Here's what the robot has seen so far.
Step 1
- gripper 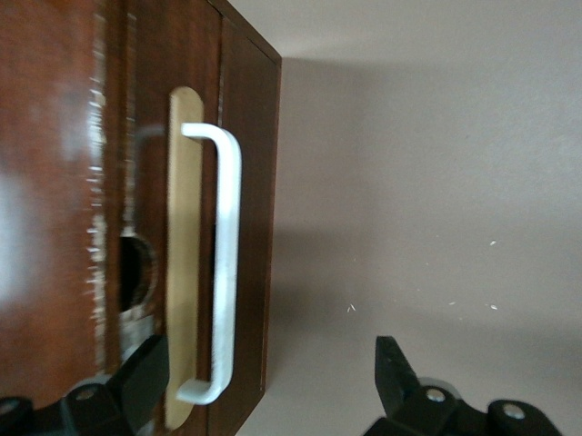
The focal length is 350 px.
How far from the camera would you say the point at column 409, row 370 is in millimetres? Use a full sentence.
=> From the lens, the point at column 409, row 370 is about 120 mm away.
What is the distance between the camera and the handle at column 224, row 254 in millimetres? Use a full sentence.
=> The depth of the handle at column 224, row 254 is 200 mm.
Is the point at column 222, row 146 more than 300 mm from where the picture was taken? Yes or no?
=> No
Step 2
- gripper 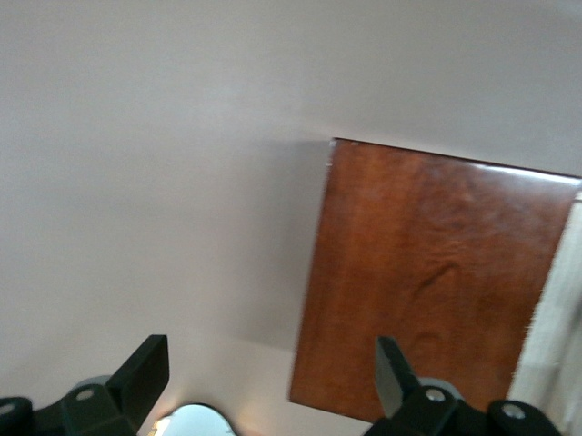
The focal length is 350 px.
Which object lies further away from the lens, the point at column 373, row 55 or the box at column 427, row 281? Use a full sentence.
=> Checking the point at column 373, row 55 against the box at column 427, row 281, the farther from the camera turns out to be the point at column 373, row 55.
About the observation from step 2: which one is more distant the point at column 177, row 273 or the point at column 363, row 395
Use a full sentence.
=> Of the pair the point at column 177, row 273 and the point at column 363, row 395, the one farther out is the point at column 177, row 273.
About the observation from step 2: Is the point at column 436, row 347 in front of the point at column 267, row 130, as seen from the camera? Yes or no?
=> Yes
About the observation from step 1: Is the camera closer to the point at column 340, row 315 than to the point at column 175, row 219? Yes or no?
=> No
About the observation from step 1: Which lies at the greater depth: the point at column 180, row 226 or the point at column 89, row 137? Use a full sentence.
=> Of the pair the point at column 180, row 226 and the point at column 89, row 137, the one farther out is the point at column 180, row 226.
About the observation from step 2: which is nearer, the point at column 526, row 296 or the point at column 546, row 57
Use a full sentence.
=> Measured from the camera, the closer of the point at column 526, row 296 and the point at column 546, row 57 is the point at column 526, row 296.
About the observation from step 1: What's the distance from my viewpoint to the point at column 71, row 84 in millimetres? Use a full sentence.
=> Relative to the camera, the point at column 71, row 84 sits at a depth of 152 mm.
